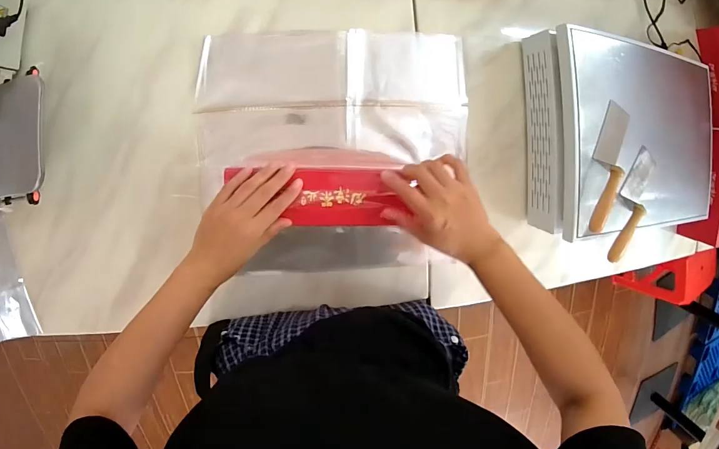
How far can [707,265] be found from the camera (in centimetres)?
106.9

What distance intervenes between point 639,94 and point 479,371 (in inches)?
54.14

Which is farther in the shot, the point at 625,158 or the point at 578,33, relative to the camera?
the point at 625,158

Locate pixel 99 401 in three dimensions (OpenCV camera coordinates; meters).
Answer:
(-0.249, 0.163, 0.276)

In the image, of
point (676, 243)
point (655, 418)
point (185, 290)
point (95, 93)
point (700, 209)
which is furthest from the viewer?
point (655, 418)

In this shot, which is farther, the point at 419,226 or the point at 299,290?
the point at 299,290

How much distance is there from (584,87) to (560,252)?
1.035 ft

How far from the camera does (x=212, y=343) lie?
1.564ft

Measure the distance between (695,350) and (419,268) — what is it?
252.3 centimetres

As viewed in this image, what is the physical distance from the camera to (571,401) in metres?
0.31

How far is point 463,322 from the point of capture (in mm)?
1561

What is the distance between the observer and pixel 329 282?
0.59m

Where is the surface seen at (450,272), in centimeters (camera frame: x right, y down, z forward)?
(14.9, 7.9, 61.8)

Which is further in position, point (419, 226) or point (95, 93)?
point (95, 93)

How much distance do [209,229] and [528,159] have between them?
490 mm

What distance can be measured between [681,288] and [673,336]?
3.770 ft

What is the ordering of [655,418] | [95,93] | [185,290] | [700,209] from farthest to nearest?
[655,418] > [700,209] > [95,93] > [185,290]

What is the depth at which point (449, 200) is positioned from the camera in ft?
1.30

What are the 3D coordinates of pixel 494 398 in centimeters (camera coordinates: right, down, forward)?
(59.2, 76.6, 149.7)

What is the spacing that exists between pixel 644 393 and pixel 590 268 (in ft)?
7.27

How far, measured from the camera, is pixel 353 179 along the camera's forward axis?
0.48 meters

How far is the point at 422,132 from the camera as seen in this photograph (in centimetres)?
55.7

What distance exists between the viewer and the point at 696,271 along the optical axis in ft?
3.54
